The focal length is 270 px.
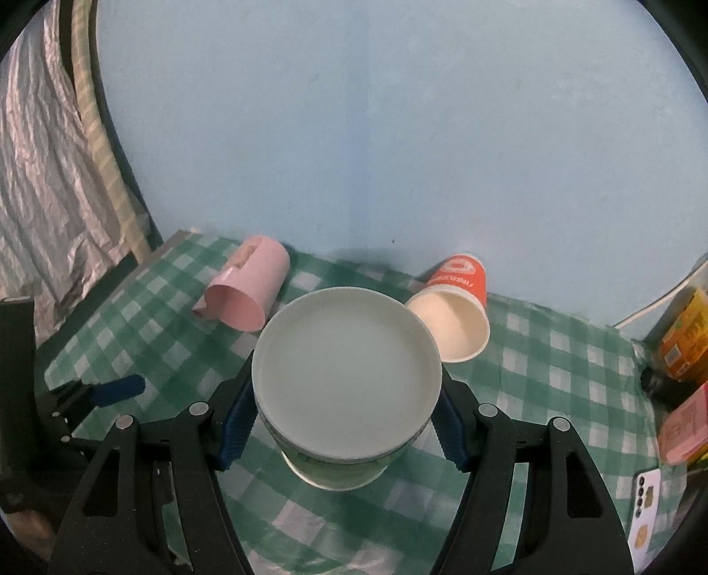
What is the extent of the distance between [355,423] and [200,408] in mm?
50

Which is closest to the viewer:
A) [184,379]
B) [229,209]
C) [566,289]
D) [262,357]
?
[262,357]

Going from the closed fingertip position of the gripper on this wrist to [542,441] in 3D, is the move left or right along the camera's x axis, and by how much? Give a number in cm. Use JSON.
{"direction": "right", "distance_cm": 6.1}

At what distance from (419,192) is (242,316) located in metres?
0.243

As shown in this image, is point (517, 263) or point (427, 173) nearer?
point (427, 173)

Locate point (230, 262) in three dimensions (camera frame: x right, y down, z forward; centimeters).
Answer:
(-12.2, -2.7, 27.6)

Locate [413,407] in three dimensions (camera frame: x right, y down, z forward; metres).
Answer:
(0.021, 0.036, 0.076)

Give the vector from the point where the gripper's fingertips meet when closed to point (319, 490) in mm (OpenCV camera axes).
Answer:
(-21, 128, 48)

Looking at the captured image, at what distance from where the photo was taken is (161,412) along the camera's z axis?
8.45 inches

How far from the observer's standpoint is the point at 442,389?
3.50 inches

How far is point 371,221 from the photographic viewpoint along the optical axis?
1.069 feet

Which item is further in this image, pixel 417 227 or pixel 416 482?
pixel 417 227

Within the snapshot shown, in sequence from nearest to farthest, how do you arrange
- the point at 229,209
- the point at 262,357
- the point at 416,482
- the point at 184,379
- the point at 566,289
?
1. the point at 262,357
2. the point at 416,482
3. the point at 184,379
4. the point at 566,289
5. the point at 229,209

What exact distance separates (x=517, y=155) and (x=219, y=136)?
1.207ft

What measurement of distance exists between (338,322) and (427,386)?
1.49 inches

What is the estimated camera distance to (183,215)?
454mm

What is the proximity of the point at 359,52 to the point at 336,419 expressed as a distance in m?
0.291

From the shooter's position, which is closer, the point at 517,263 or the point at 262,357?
the point at 262,357

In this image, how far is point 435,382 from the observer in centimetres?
8.1

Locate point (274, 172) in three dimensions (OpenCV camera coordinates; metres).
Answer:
(-0.091, -0.149, 0.325)

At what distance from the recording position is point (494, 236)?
0.902 ft

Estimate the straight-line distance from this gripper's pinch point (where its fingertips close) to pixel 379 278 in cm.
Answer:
23.5

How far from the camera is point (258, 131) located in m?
0.290

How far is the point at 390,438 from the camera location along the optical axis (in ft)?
0.231

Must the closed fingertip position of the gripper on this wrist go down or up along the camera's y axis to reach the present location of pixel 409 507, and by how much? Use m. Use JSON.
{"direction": "down", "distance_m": 0.141}

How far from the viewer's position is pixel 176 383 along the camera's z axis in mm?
241

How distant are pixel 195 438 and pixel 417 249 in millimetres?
312
